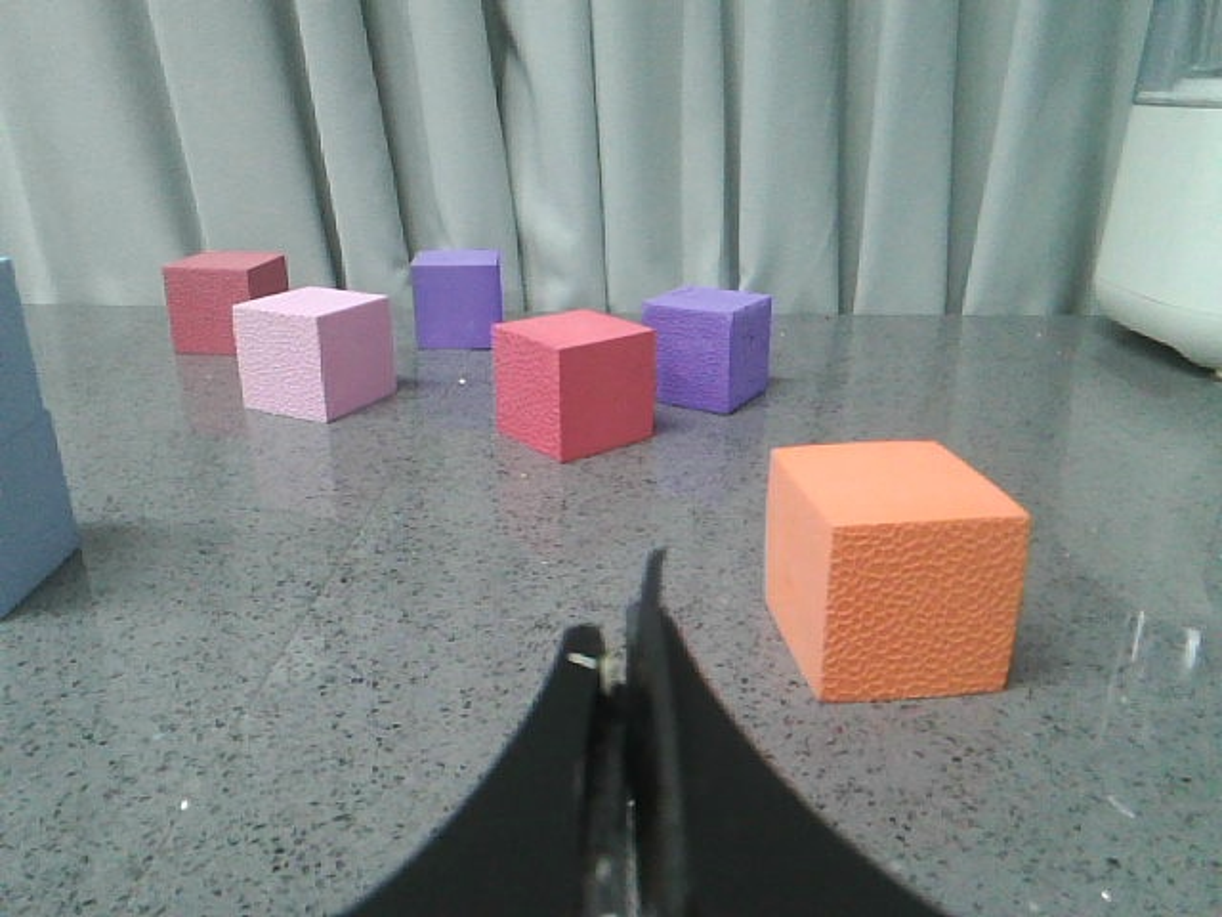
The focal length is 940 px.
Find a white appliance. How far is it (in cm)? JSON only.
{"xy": [1165, 191], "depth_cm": 59.3}
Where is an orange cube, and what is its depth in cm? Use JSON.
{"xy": [892, 562], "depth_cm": 26.8}
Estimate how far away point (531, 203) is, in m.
0.76
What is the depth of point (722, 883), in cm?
6.4
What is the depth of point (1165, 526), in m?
0.40
